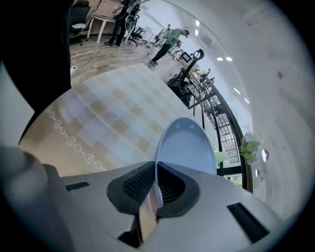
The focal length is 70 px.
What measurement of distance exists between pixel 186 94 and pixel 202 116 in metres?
0.451

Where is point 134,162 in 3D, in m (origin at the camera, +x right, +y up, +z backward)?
(-0.052, -0.085, -0.155)

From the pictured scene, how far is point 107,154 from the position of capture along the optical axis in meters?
0.130

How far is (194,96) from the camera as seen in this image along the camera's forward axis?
1.045 metres

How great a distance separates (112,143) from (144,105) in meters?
0.147

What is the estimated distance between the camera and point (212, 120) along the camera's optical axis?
337.2 cm

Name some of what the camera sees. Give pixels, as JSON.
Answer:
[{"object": "blue plate", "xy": [189, 145]}]

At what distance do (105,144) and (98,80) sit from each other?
184mm

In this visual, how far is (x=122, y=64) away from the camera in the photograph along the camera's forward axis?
51.08 inches

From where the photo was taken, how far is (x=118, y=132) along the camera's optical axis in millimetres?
159

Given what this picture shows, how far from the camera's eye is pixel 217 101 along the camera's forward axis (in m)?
3.287

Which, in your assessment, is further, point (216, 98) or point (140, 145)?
point (216, 98)

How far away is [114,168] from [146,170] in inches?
3.45

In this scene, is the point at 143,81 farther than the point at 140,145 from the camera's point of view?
Yes

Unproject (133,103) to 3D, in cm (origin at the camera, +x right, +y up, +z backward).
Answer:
(-6.9, 6.5, -21.1)

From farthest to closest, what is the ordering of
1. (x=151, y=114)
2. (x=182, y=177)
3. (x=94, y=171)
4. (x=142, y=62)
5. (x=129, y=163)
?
(x=142, y=62) > (x=151, y=114) > (x=129, y=163) > (x=94, y=171) > (x=182, y=177)

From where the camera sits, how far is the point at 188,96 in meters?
1.229

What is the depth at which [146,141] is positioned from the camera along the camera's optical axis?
0.194 m
